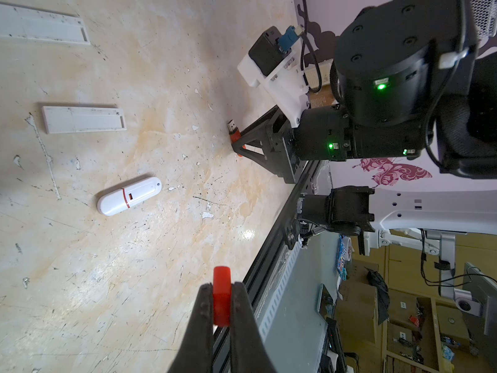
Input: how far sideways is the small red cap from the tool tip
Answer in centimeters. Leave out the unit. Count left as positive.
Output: -0.2
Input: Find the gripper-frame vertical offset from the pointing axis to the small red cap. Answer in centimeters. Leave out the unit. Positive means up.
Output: +0.9
